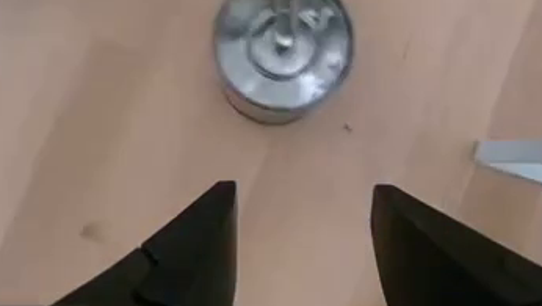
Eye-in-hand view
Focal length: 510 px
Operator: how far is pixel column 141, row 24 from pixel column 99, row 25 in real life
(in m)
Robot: 0.029
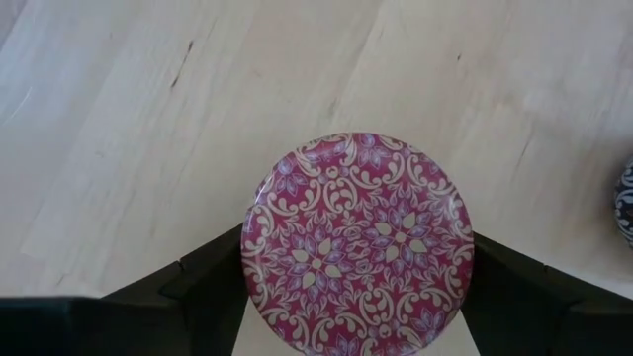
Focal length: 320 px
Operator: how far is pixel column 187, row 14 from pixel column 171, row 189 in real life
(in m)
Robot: 0.075
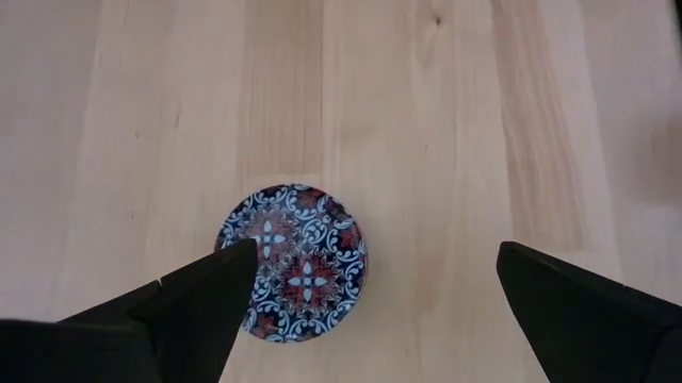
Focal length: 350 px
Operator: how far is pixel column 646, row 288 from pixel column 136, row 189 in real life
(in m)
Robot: 0.263
